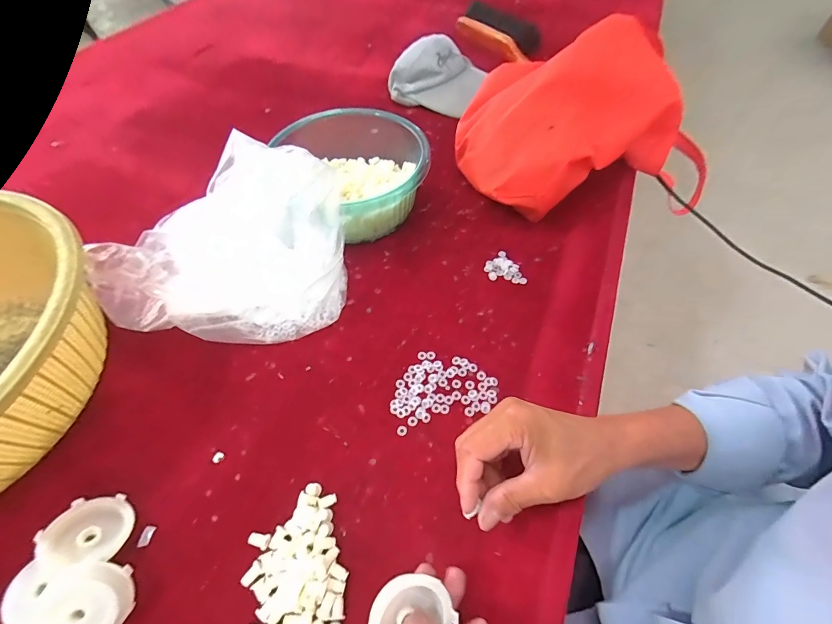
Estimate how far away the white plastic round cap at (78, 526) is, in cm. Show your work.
Edges: (33, 538), (134, 524)
Actual span ≈ 8.5 cm
Span in the image = √((134 − 33)² + (538 − 524)²) = 102 px
Focal length ≈ 360 px
Distance from the camera = focal length × actual span ÷ span in the image = 360 × 8.5 ÷ 102 = 30.0 cm
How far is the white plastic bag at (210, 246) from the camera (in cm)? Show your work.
Edges: (84, 247), (343, 247)
Actual span ≈ 29.3 cm
Span in the image = 343 − 84 = 259 px
Distance from the camera = focal length × actual span ÷ span in the image = 360 × 29.3 ÷ 259 = 40.7 cm
